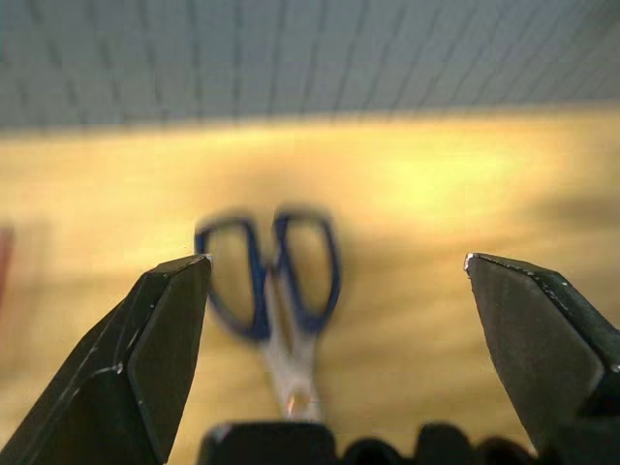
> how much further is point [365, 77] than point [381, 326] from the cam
6.1 centimetres
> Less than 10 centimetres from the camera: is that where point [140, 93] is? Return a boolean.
false
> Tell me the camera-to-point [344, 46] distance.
24.2 centimetres
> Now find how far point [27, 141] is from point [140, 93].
7.4 centimetres
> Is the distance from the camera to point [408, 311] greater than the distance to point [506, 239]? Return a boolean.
false
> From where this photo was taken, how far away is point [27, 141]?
23.1 centimetres
